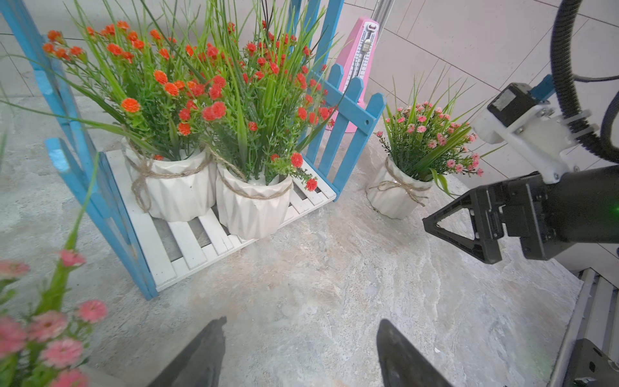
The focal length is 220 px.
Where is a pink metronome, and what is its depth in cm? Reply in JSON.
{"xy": [355, 55], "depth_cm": 43.0}
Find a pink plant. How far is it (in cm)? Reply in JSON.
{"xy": [63, 351], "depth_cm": 7.5}
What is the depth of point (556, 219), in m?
0.181
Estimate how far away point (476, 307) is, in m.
0.303
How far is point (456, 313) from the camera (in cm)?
29.0
